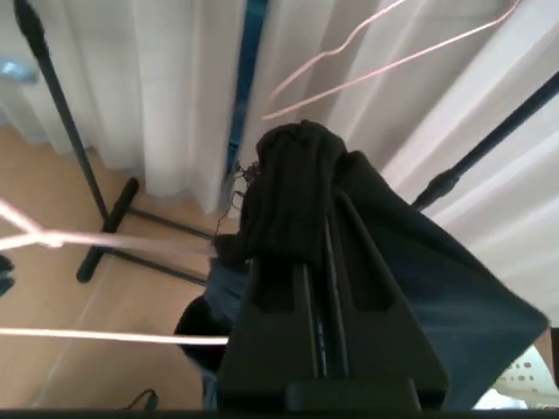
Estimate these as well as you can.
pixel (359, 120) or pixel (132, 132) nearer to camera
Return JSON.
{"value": "pixel (359, 120)"}

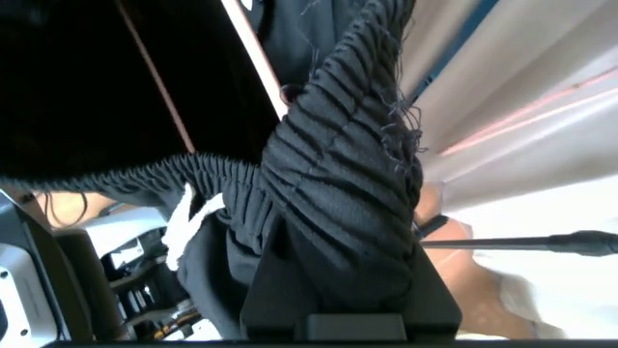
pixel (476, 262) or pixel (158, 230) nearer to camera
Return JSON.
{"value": "pixel (158, 230)"}

